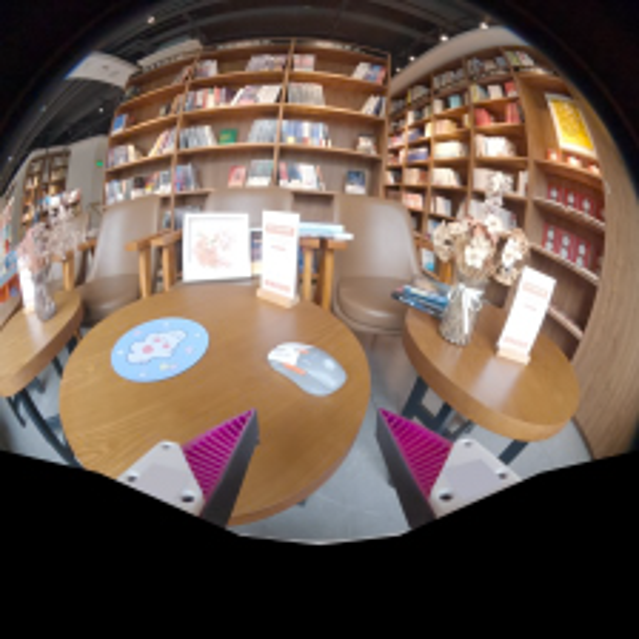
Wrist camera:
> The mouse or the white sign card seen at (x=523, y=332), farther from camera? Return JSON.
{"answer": "white sign card"}
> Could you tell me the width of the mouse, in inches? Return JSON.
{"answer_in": 2.5}
